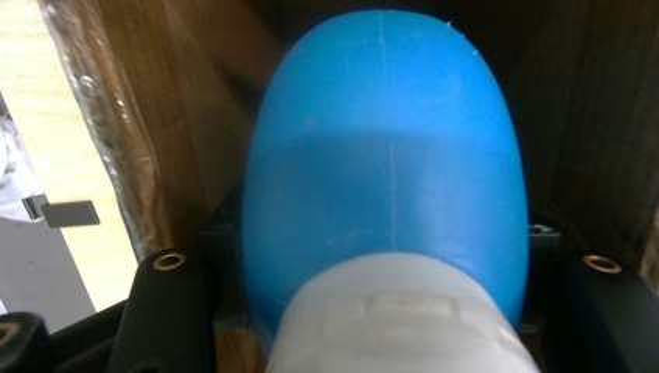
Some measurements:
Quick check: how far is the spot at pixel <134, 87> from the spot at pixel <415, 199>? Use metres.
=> 0.06 metres
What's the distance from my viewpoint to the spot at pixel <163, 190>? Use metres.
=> 0.07 metres
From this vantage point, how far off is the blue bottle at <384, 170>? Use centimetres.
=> 7 centimetres
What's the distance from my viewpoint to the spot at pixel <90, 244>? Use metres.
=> 0.29 metres
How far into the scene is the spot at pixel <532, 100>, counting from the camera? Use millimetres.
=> 95 millimetres
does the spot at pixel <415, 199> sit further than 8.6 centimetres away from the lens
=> no
